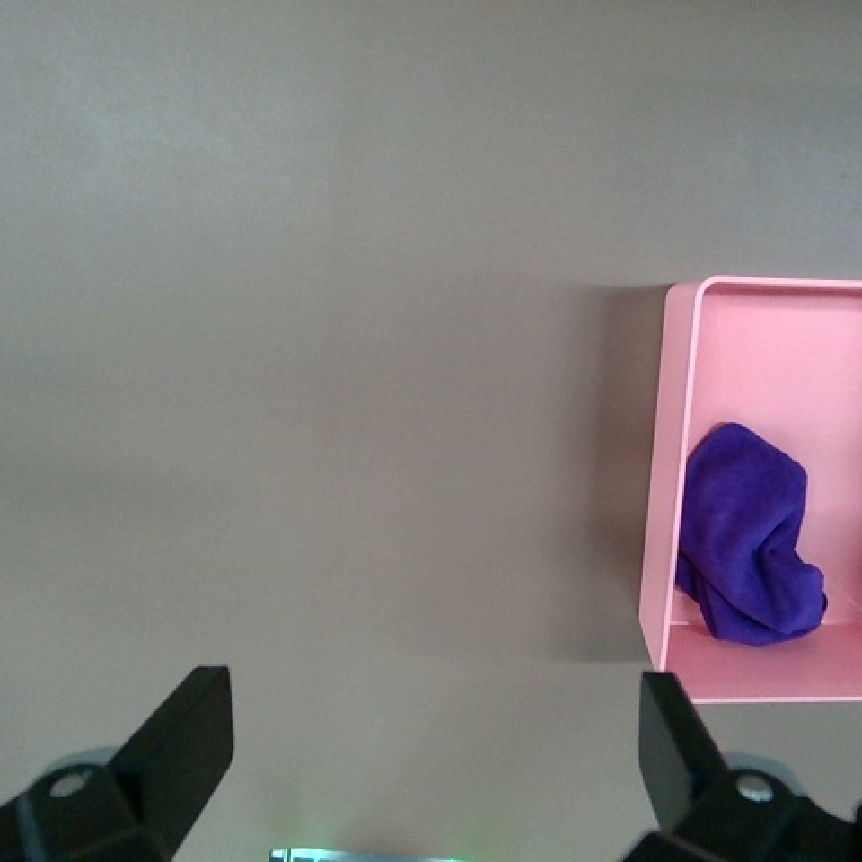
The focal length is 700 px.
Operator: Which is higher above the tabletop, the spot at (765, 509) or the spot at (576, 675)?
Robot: The spot at (765, 509)
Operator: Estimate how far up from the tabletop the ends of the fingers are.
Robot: Roughly 41.8 centimetres
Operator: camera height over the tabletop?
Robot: Roughly 56.1 centimetres
